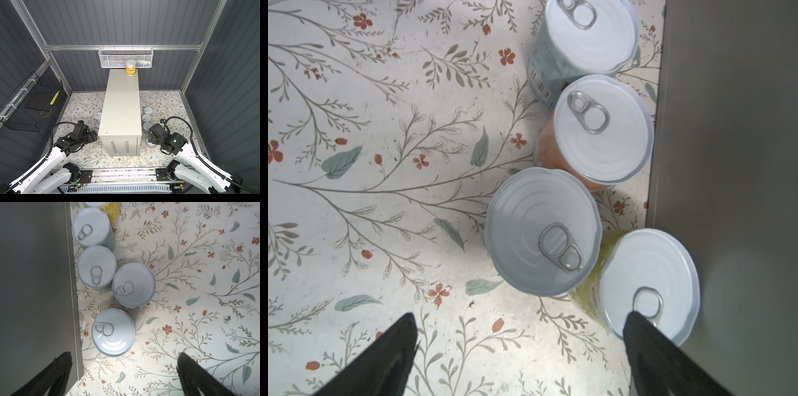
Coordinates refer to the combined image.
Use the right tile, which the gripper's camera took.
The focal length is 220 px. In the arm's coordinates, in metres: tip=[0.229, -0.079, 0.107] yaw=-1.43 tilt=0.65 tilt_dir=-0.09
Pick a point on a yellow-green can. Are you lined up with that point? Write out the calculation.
Yellow-green can: at (650, 270)
Spot straight below the gripper: (498, 283)
Error right in the image ≈ 0.096 m
Error up in the image ≈ 0.014 m
Image right, in the arm's axes = (cos(yaw), sin(yaw)) = (cos(-1.43), sin(-1.43)) = (0.140, -0.990)
Image up, in the arm's axes = (-sin(yaw), cos(yaw)) = (0.990, 0.140)
Move = error right · image right + error up · image up = 0.096 · (0.140, -0.990) + 0.014 · (0.990, 0.140) = (0.027, -0.093) m
New position = tip + move = (0.229, -0.079) + (0.027, -0.093) = (0.256, -0.172) m
Distance to move = √(0.027² + (-0.093)²) = 0.097 m
Lined up (within 0.02 m)? 0.097 ≥ 0.02, so no
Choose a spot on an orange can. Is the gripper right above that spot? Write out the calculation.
Orange can: at (604, 131)
Spot straight below the gripper: (498, 283)
Error right in the image ≈ 0.068 m
Error up in the image ≈ 0.103 m
Image right, in the arm's axes = (cos(yaw), sin(yaw)) = (cos(-1.43), sin(-1.43)) = (0.140, -0.990)
Image up, in the arm's axes = (-sin(yaw), cos(yaw)) = (0.990, 0.140)
Move = error right · image right + error up · image up = 0.068 · (0.140, -0.990) + 0.103 · (0.990, 0.140) = (0.111, -0.053) m
New position = tip + move = (0.229, -0.079) + (0.111, -0.053) = (0.340, -0.132) m
Distance to move = √(0.111² + (-0.053)²) = 0.123 m
Lined up (within 0.02 m)? 0.123 ≥ 0.02, so no
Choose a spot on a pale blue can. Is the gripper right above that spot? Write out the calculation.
Pale blue can: at (587, 34)
Spot straight below the gripper: (498, 283)
Error right in the image ≈ 0.058 m
Error up in the image ≈ 0.174 m
Image right, in the arm's axes = (cos(yaw), sin(yaw)) = (cos(-1.43), sin(-1.43)) = (0.140, -0.990)
Image up, in the arm's axes = (-sin(yaw), cos(yaw)) = (0.990, 0.140)
Move = error right · image right + error up · image up = 0.058 · (0.140, -0.990) + 0.174 · (0.990, 0.140) = (0.180, -0.033) m
New position = tip + move = (0.229, -0.079) + (0.180, -0.033) = (0.409, -0.112) m
Distance to move = √(0.180² + (-0.033)²) = 0.183 m
Lined up (within 0.02 m)? 0.183 ≥ 0.02, so no
